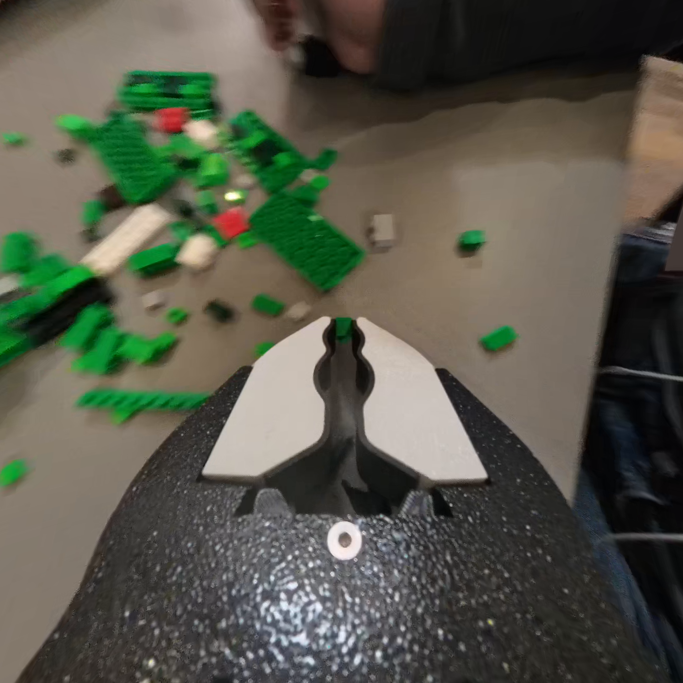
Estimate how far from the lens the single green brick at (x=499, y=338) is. 145 mm
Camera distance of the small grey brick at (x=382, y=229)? 159 mm
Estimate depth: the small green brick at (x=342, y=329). 149 mm
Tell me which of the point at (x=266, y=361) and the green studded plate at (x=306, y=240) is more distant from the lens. The green studded plate at (x=306, y=240)
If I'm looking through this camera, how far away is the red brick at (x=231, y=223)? 166 mm
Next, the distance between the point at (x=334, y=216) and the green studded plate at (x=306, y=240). 25 mm
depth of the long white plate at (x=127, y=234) 168 mm
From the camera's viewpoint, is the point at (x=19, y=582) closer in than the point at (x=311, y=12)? Yes
